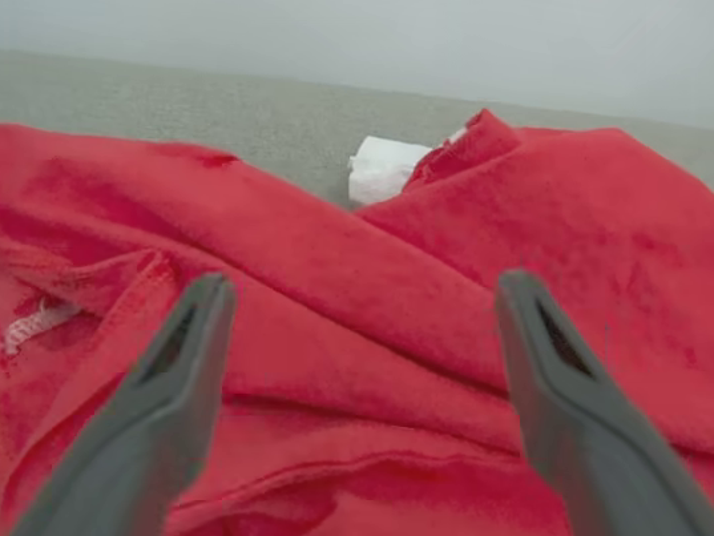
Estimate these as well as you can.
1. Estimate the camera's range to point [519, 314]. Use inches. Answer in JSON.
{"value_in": 3.7}
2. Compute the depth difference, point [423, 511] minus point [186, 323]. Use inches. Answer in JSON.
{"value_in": 3.4}
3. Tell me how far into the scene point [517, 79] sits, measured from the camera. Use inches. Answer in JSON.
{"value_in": 25.1}
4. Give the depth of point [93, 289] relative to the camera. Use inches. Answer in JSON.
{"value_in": 7.8}
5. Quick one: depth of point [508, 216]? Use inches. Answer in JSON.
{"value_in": 9.1}
